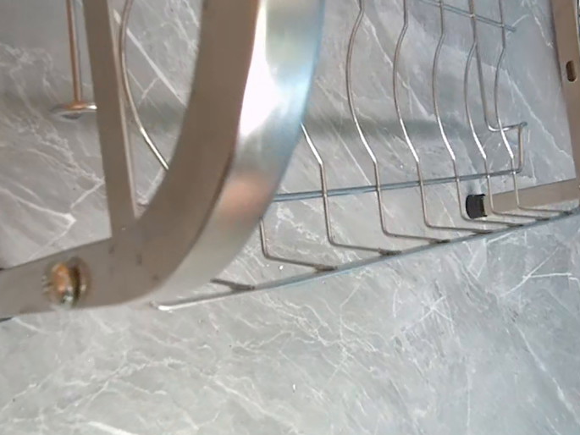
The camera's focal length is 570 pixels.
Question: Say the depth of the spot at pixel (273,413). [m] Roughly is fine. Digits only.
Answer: 0.26

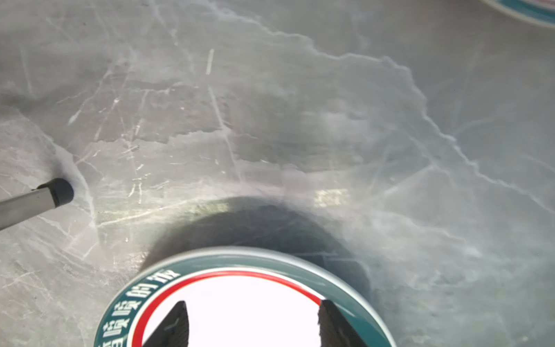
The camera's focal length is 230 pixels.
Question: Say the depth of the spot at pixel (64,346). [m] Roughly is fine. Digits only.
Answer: 0.17

